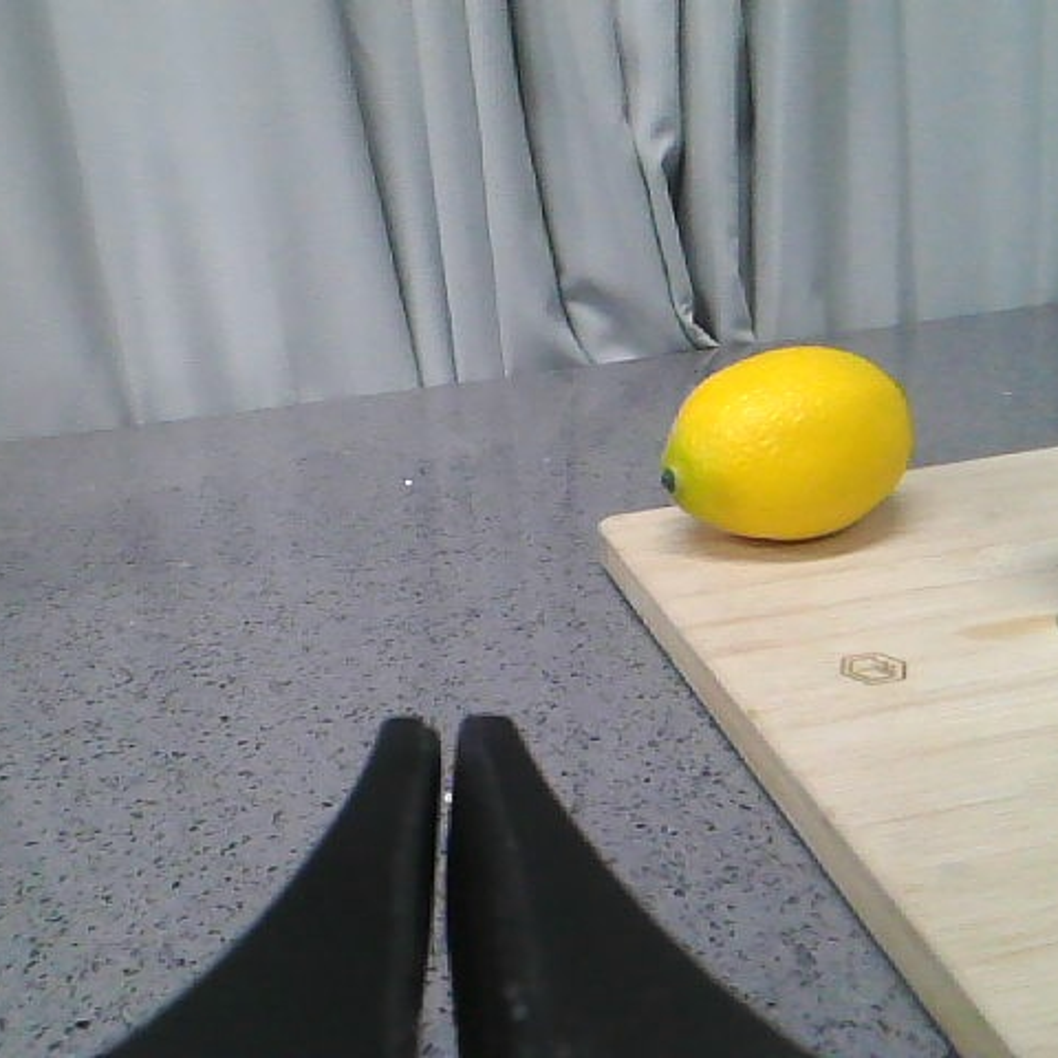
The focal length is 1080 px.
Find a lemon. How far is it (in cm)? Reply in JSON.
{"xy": [792, 441], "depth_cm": 34.6}
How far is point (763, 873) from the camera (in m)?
0.25
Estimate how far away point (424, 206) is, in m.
0.71
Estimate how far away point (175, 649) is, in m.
0.40
